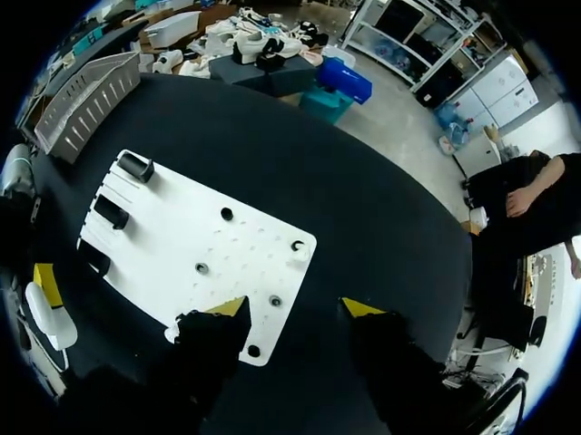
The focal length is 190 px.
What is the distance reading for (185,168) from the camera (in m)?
0.20

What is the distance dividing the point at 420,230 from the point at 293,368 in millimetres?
276

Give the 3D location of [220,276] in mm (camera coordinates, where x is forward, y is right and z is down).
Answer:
(178, -74, 50)

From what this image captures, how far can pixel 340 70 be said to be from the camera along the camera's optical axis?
812mm

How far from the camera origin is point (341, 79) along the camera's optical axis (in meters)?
0.82

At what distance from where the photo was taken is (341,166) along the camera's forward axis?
25.0cm

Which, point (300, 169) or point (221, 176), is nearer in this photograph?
point (221, 176)

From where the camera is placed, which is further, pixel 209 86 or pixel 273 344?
pixel 209 86

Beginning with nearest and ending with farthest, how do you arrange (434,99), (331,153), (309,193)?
(309,193) < (331,153) < (434,99)

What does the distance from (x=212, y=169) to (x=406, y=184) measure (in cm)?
29.4

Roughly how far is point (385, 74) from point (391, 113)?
99.4 cm

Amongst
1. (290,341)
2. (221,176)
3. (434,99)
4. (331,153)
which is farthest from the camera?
(434,99)

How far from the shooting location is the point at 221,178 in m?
0.21

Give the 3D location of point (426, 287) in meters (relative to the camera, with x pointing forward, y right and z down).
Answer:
(0.247, 0.214, 0.098)

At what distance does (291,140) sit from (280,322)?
0.735ft

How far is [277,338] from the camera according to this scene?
0.18 meters

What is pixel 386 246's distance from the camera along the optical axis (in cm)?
24.1

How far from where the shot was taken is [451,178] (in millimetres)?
1559

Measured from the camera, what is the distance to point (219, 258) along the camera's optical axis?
0.18 meters

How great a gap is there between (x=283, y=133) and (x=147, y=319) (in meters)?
0.29

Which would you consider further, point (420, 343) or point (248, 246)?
point (420, 343)

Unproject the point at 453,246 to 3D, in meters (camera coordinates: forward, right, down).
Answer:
(0.286, 0.319, 0.039)

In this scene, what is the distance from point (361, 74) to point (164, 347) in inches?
100.58
